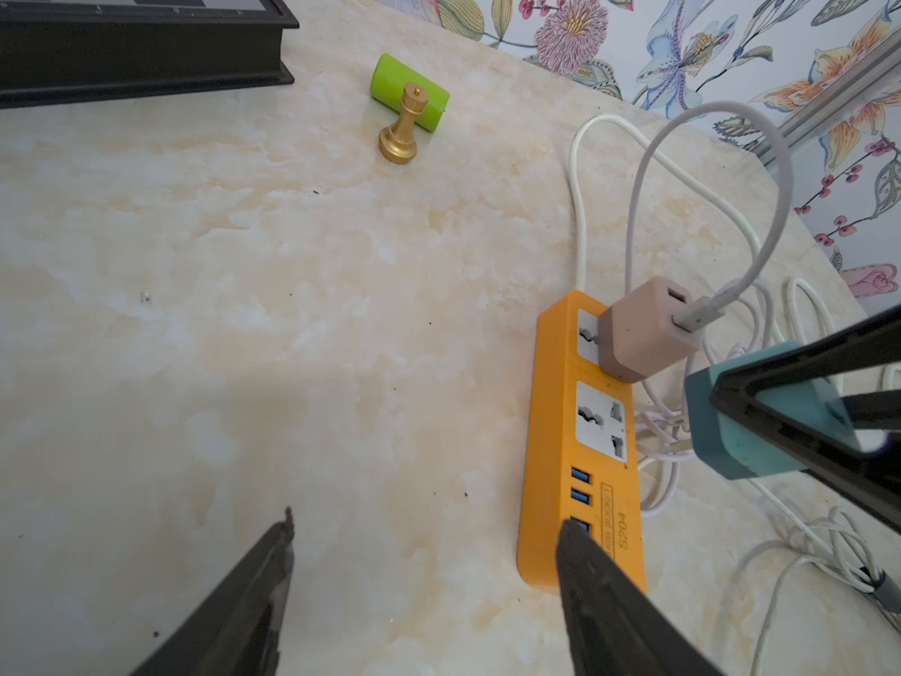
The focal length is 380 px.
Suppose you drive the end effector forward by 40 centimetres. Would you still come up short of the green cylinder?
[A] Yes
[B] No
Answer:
[B] No
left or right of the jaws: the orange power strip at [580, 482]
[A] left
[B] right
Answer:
[B] right
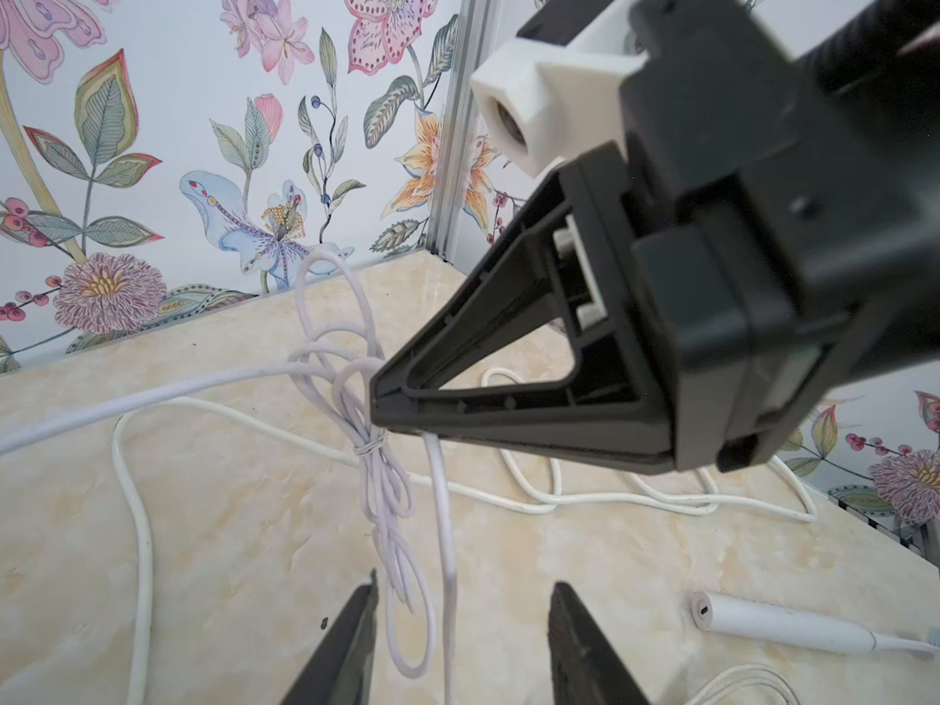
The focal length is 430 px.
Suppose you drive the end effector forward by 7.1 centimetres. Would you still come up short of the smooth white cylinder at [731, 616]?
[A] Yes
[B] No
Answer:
[A] Yes
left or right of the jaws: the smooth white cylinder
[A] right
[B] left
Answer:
[A] right
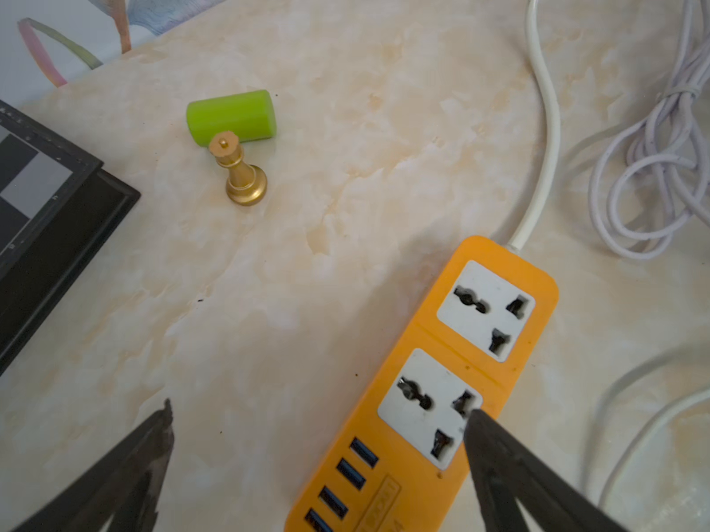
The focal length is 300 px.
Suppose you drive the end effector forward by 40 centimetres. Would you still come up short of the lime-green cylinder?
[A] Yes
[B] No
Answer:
[B] No
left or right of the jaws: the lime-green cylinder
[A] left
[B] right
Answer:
[A] left
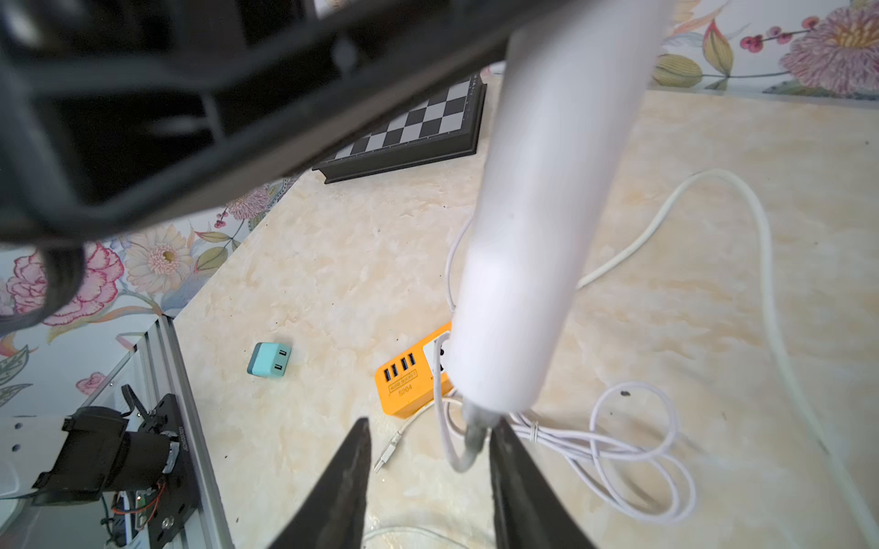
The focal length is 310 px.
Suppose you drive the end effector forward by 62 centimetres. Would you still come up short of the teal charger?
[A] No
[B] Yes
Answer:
[A] No
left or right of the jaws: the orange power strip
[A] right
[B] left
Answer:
[B] left
